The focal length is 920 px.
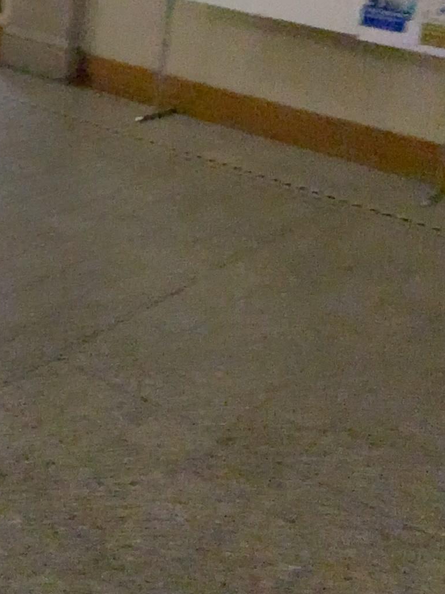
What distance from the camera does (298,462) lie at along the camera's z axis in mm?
2528

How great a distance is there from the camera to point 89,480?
2.31m

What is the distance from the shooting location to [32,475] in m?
2.30

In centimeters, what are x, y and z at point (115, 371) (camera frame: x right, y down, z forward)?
(-33, 22, 283)

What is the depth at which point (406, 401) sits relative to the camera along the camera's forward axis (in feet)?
9.61

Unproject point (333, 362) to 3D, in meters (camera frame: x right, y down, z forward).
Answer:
(0.36, 0.21, 3.09)

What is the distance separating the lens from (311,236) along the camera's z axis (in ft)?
13.7

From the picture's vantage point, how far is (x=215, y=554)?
7.00 ft

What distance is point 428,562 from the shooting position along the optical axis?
223 centimetres

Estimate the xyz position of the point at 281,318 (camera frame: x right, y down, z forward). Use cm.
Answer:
(21, 8, 333)

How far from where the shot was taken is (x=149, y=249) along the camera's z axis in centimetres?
376

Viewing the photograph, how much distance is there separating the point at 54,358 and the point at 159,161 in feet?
7.50

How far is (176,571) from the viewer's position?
206 centimetres
